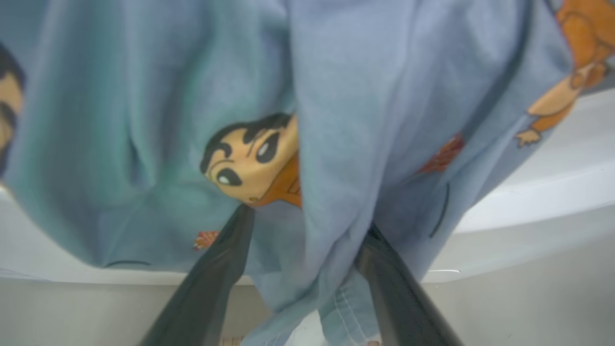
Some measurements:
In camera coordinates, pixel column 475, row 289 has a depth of 38 cm.
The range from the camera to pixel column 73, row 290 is 27 cm.
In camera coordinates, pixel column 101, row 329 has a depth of 25 cm.
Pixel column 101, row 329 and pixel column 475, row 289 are 54 cm apart.
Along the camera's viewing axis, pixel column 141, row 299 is 27 cm out.
